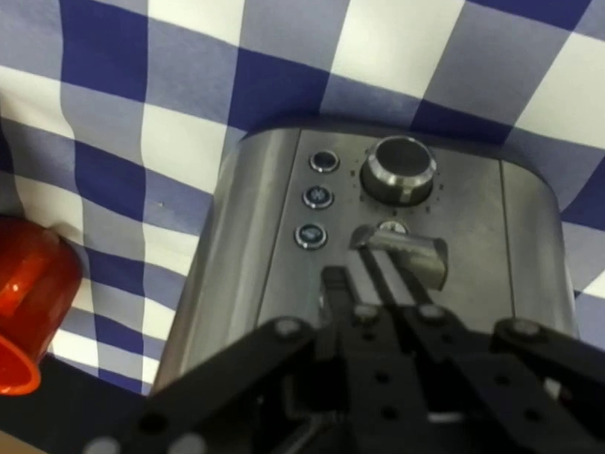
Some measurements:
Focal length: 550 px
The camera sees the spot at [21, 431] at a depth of 74.9 centimeters.
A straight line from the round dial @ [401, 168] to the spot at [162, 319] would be 26.1 centimeters long.
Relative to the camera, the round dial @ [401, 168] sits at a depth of 21.1 centimeters.
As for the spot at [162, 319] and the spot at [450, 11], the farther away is the spot at [162, 319].
